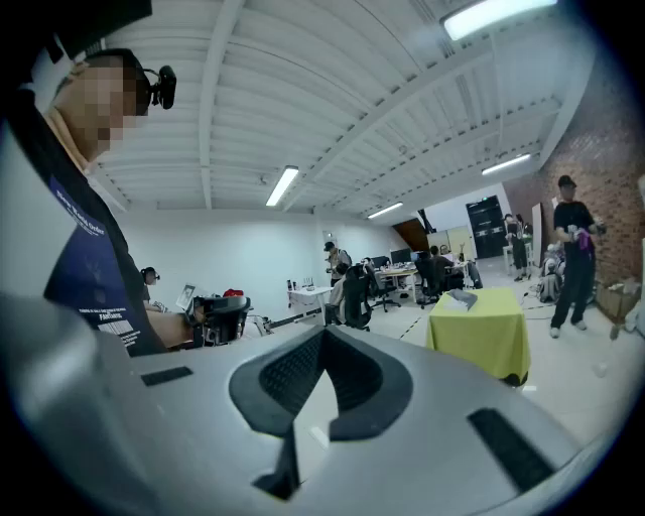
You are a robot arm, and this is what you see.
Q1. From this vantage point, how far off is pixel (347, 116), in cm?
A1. Estimated at 152.7 cm.

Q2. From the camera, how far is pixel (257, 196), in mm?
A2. Roughly 3158 mm.

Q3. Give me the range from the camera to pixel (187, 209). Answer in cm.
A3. It's 257.8 cm away.

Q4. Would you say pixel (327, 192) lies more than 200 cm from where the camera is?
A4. yes

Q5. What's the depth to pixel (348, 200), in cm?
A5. Roughly 403.9 cm.

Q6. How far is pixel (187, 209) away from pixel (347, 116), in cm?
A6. About 350.0 cm, straight-line.

